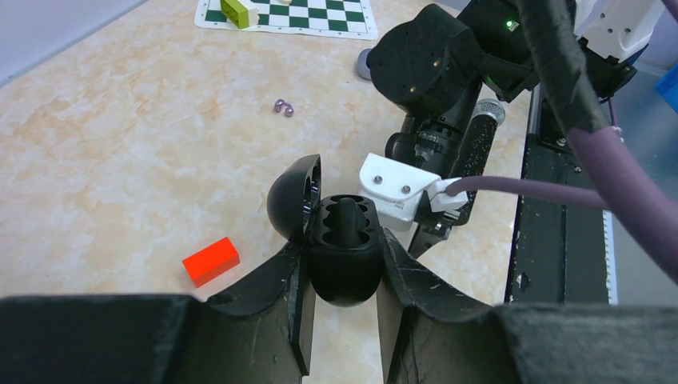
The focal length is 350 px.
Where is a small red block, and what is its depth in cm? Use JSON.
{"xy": [217, 258], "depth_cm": 35.0}
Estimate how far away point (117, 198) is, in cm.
39.8
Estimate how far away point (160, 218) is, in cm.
39.2
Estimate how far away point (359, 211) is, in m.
0.119
